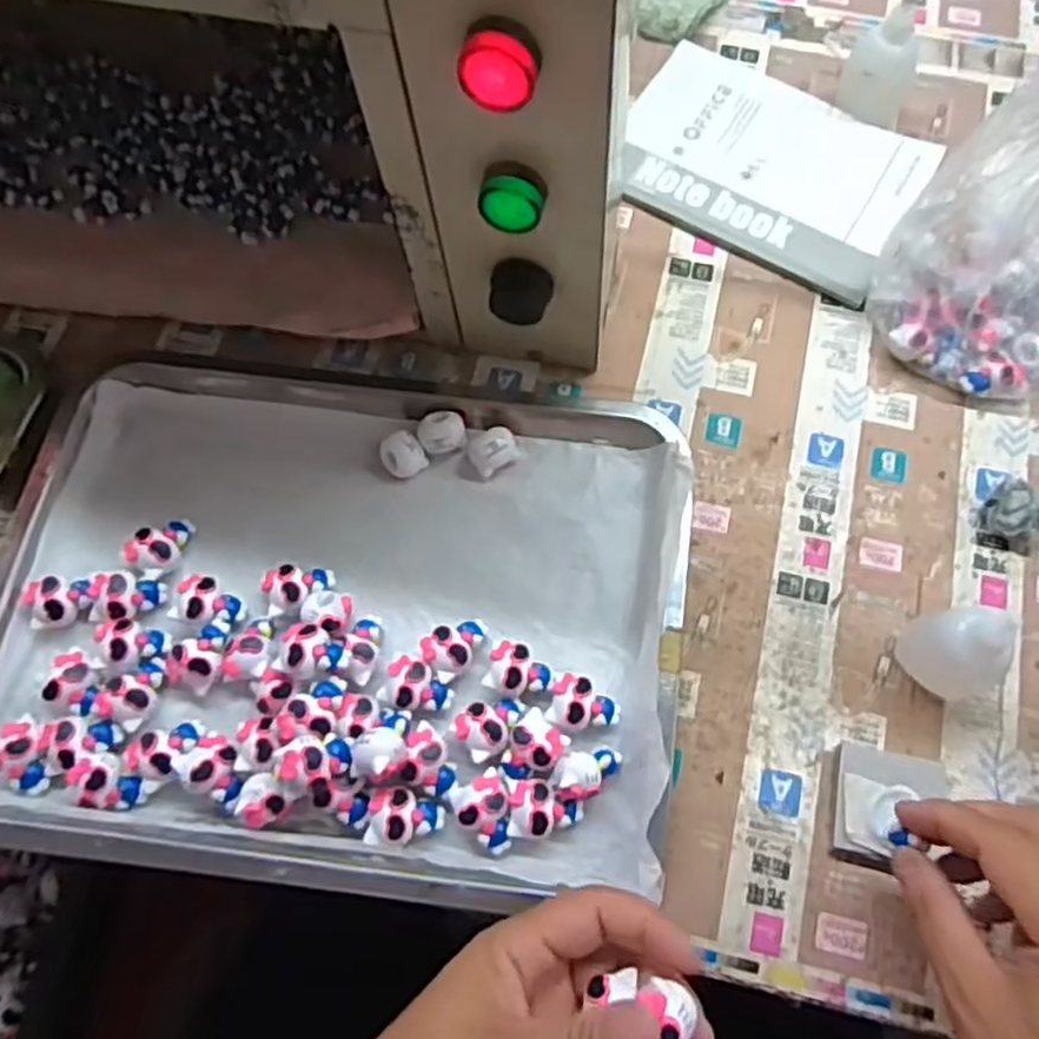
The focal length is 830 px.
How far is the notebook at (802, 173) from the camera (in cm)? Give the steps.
Edges: (631, 105), (895, 226)
Real size ≈ 19.2 cm
Apparent size = sqrt((895 - 631)^2 + (226 - 105)^2) = 290 px
Distance = focal length * real size / apparent size = 830 * 19.2 / 290 = 55.0 cm
